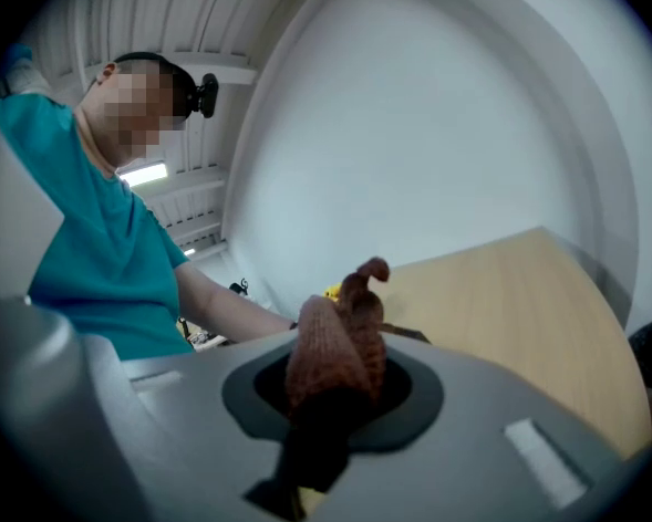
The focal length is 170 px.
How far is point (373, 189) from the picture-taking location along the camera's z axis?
2.859ft

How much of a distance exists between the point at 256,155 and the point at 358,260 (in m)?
1.558

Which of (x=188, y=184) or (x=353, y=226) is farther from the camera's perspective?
(x=188, y=184)

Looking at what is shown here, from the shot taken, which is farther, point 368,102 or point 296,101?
point 296,101

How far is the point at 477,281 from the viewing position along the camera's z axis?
1.352ft

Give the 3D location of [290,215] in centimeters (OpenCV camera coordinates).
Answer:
(-34.5, -44.1, 156.0)

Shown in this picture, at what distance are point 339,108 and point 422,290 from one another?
1.062 metres

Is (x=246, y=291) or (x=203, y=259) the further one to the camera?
(x=203, y=259)

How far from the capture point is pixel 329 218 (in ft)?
4.007

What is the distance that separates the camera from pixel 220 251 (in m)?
4.578

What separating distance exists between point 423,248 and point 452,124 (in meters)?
0.611

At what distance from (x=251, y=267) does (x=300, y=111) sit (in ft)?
10.069

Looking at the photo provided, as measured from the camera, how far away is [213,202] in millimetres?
3120

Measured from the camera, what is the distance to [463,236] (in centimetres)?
63.3

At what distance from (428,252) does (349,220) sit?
544 mm

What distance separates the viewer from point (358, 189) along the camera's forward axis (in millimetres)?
941

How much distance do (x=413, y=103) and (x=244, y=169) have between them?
2.055 metres

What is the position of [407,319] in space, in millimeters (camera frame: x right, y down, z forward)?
(251, 183, 471)

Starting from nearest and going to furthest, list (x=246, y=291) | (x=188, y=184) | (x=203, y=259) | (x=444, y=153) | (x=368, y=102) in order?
(x=444, y=153), (x=368, y=102), (x=188, y=184), (x=246, y=291), (x=203, y=259)

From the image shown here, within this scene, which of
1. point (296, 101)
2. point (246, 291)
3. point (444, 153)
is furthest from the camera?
point (246, 291)

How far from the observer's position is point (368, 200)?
929mm

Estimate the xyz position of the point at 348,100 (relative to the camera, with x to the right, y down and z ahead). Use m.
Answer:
(0.113, -0.899, 0.696)

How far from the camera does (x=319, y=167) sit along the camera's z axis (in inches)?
41.99
